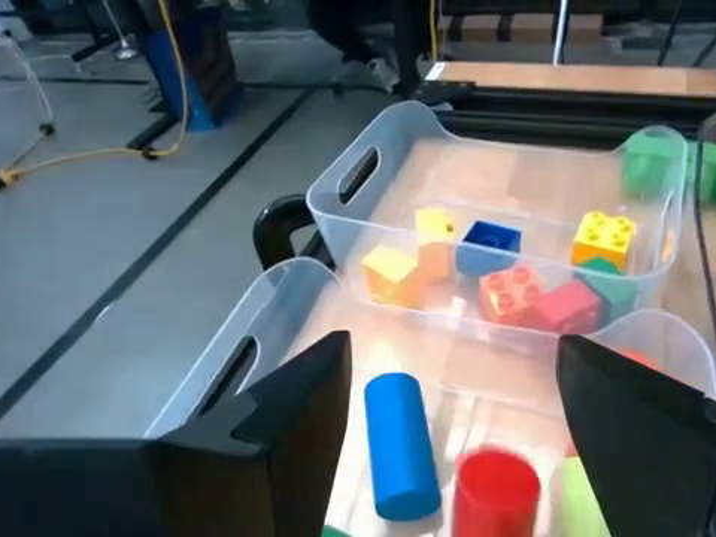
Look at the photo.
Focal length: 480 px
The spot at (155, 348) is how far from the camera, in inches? Approximately 58.3 inches.
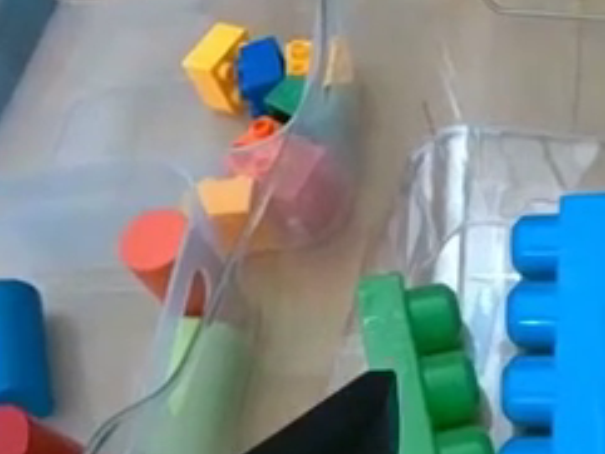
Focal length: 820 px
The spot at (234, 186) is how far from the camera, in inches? Approximately 15.2 inches.
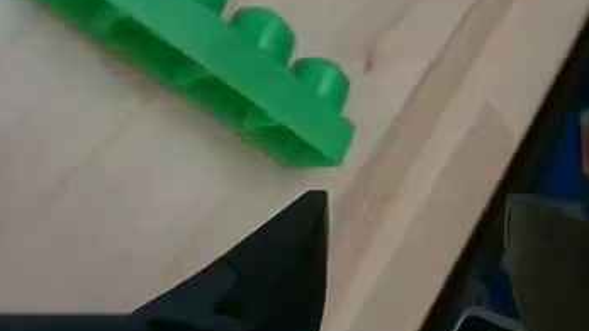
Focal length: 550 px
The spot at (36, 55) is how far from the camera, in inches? Approximately 7.2 inches.
